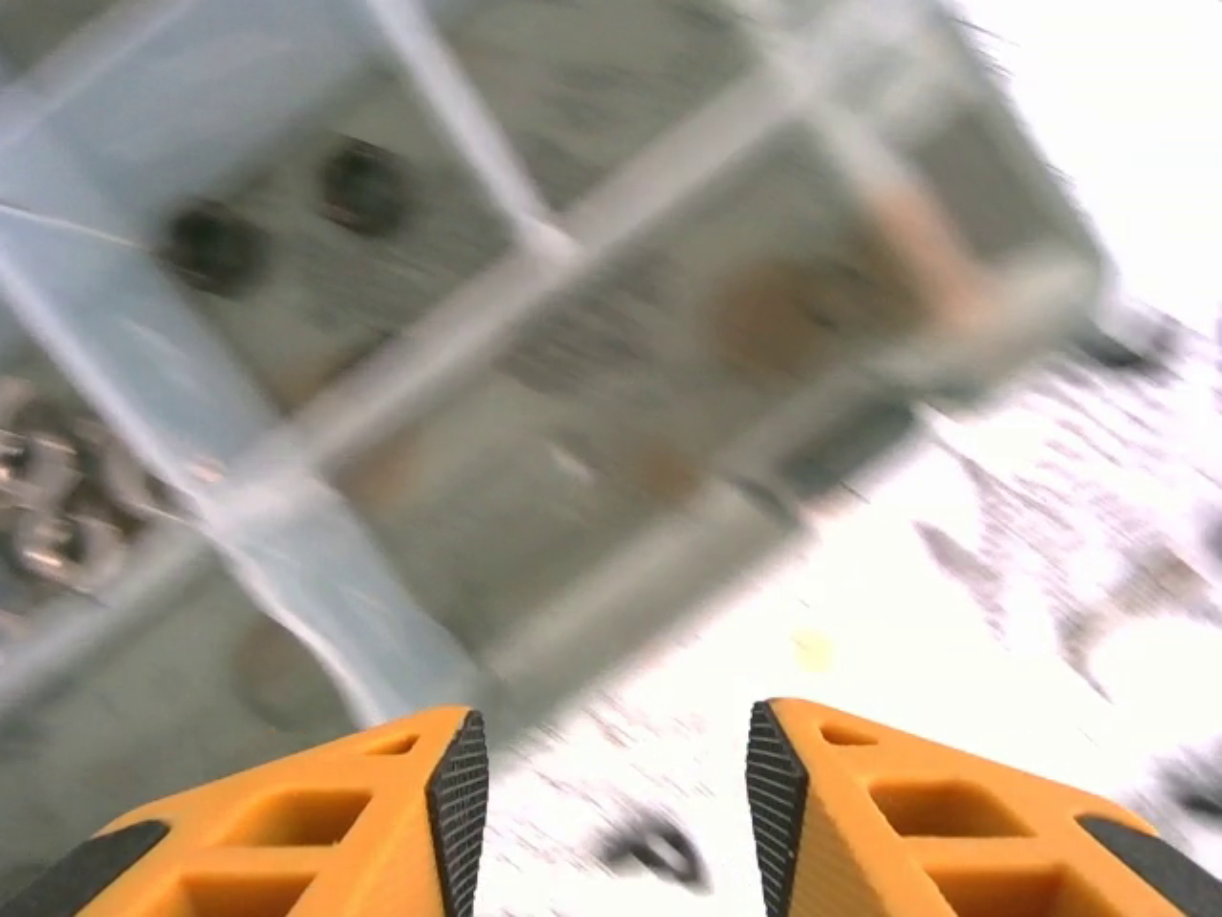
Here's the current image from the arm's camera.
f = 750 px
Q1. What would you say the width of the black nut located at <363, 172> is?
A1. 19mm

